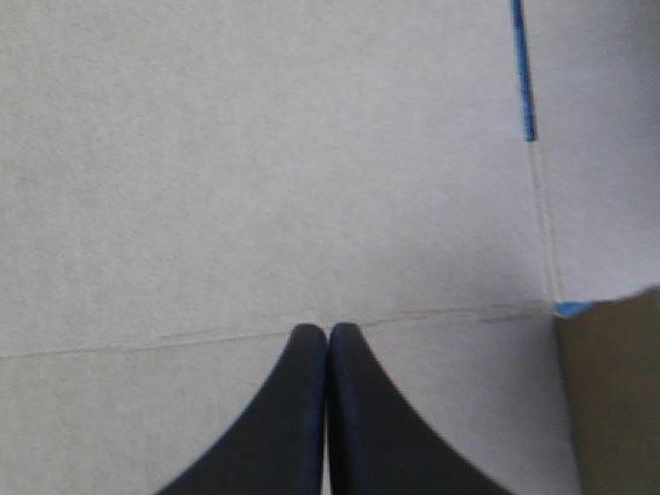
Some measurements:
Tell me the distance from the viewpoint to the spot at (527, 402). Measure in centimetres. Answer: about 22.6cm
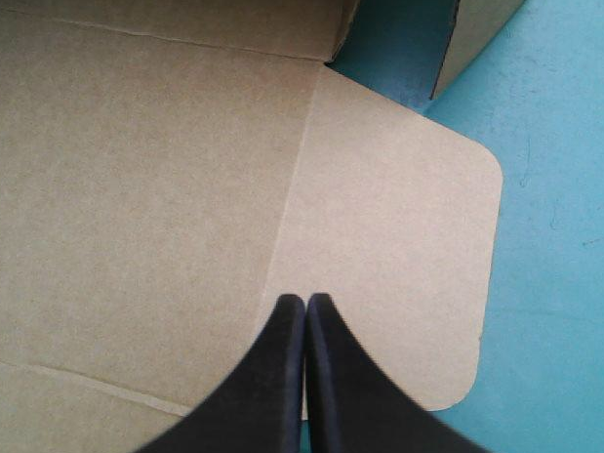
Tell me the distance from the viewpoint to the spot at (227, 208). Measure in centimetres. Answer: about 23.9cm
